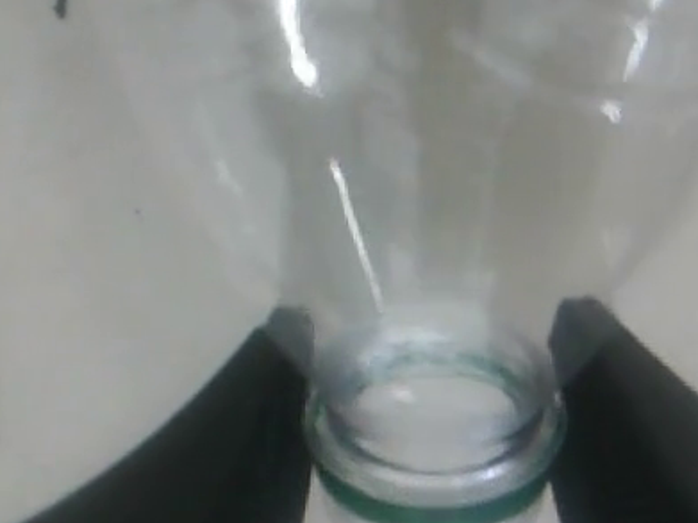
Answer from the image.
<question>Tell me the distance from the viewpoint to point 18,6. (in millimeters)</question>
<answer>Around 117 mm</answer>
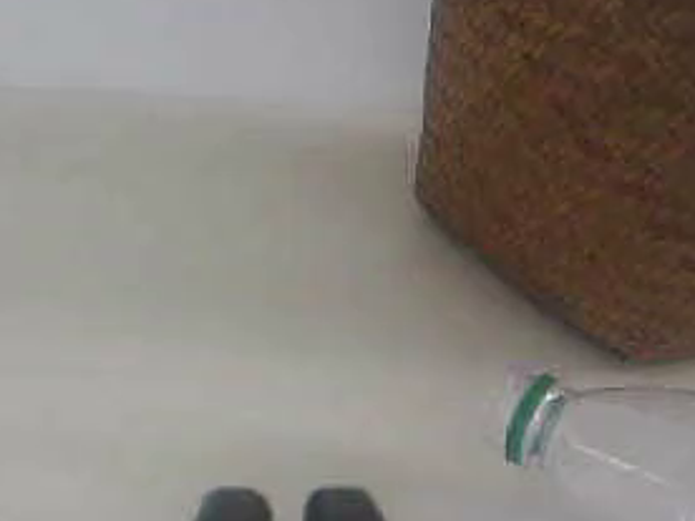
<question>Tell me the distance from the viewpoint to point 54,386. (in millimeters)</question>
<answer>Around 437 mm</answer>
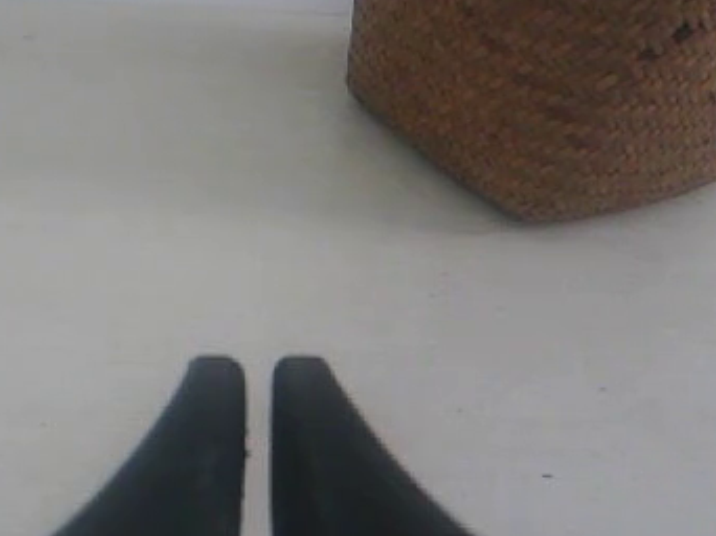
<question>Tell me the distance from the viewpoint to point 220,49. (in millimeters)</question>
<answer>Around 609 mm</answer>
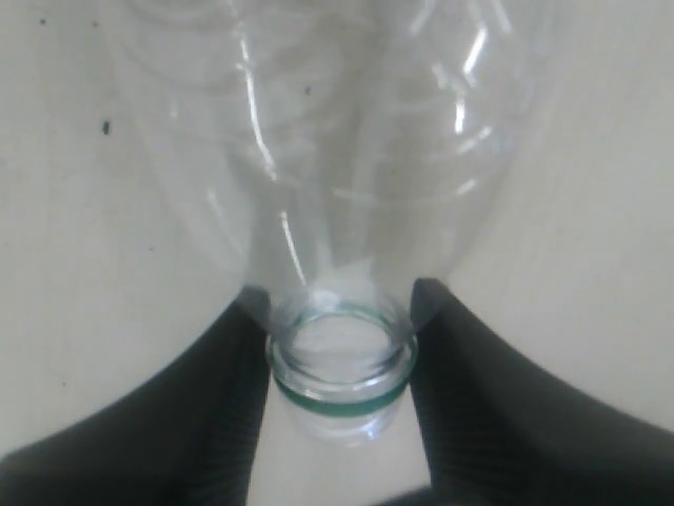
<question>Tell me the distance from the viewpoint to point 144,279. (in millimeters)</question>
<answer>Around 136 mm</answer>
